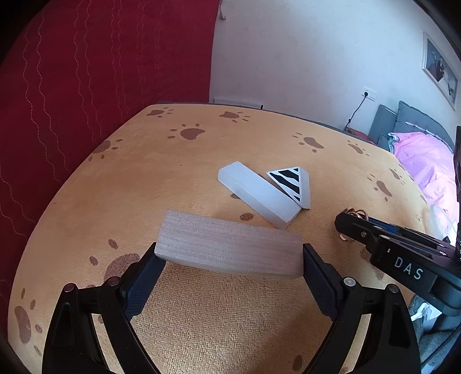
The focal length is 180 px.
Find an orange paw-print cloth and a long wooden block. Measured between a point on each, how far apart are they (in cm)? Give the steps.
Orange paw-print cloth: pixel (144, 178), depth ≈ 18.7 cm
Long wooden block: pixel (229, 247), depth ≈ 9.7 cm
Gap in the image plane ≈ 11.0 cm
Depth gap = 18.7 − 9.7 = 9.0 cm
Total distance = √(gap in the image plane² + depth gap²) = √(11.0² + 9.0²) = 14.2 cm
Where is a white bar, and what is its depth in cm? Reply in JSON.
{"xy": [258, 197], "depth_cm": 16.5}
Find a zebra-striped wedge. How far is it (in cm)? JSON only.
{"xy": [292, 184], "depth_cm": 16.8}
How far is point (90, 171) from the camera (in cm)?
18.8
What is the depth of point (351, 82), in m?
1.016
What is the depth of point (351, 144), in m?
0.344
